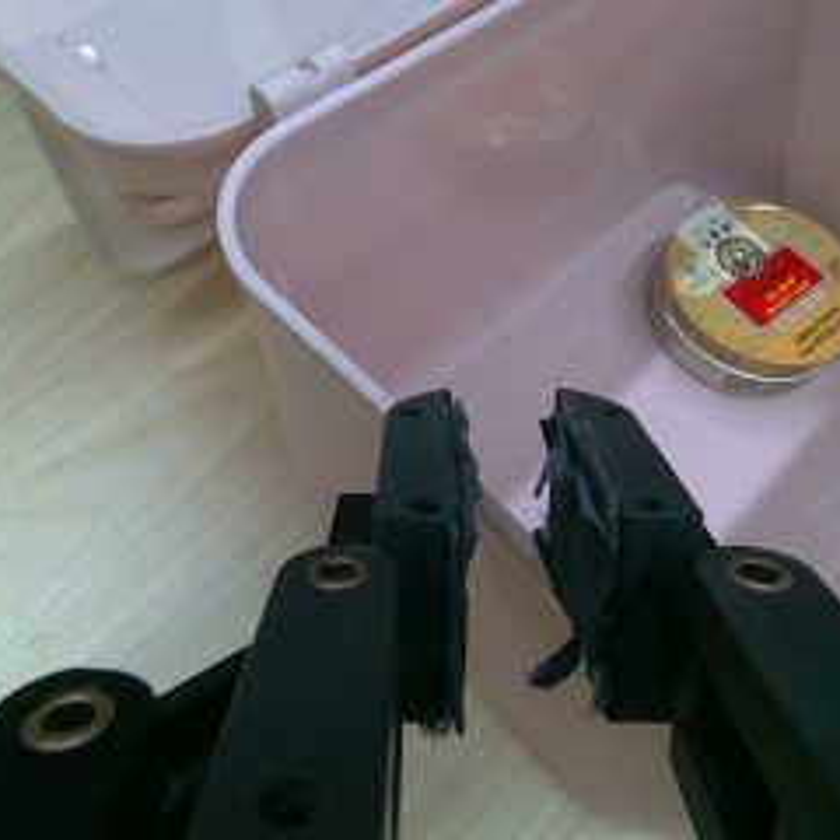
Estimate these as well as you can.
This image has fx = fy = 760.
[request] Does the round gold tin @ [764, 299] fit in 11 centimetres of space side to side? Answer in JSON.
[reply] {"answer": true}
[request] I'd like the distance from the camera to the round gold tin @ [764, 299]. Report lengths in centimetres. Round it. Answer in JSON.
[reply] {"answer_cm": 26}
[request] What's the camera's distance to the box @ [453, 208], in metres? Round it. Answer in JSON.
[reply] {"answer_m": 0.20}
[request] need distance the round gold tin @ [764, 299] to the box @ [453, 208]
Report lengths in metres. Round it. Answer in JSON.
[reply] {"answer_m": 0.12}
